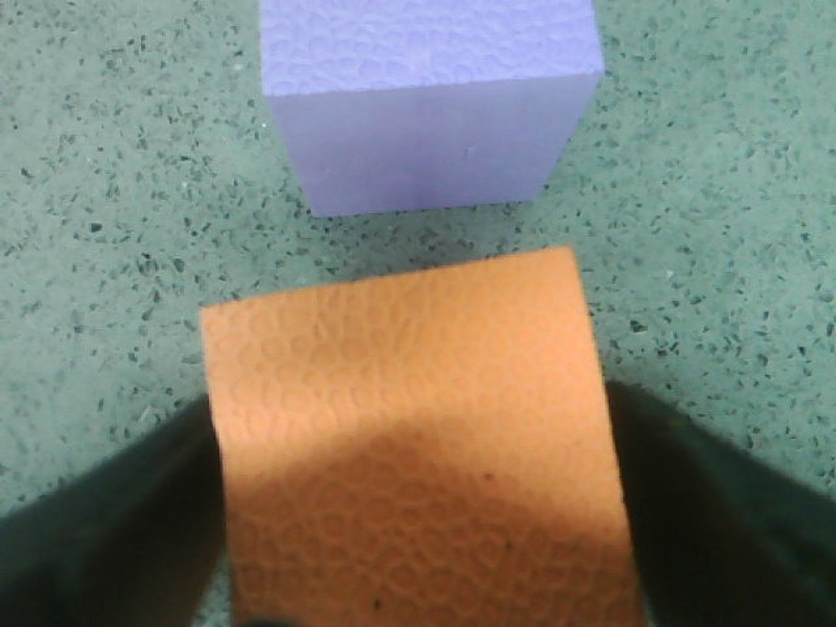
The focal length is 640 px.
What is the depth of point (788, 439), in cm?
15.4
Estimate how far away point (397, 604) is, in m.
0.084
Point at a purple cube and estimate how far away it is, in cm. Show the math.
Pixel: (408, 103)
Edge pixels: (271, 108), (584, 108)
Size in pixels = 584 - 271 = 313 px
Real size ≈ 5.9 cm
Depth = focal length × real size / size in pixels = 640 × 5.9 / 313 = 12.1 cm
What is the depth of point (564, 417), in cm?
8.9
